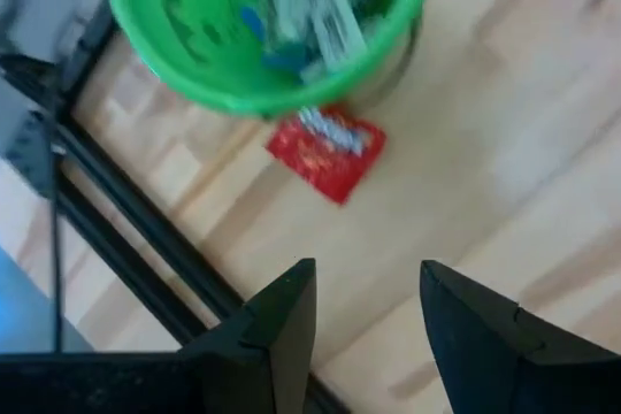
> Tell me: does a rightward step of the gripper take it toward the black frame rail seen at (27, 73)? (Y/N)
N
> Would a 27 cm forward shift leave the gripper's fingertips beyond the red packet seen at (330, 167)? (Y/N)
Y
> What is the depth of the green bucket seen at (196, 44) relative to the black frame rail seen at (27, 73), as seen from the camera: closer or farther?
closer
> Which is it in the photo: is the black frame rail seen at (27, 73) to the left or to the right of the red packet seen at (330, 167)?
left
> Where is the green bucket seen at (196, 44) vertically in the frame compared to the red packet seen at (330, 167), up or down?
up
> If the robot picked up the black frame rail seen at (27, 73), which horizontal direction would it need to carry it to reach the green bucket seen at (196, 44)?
right
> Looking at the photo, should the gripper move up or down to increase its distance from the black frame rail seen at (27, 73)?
down
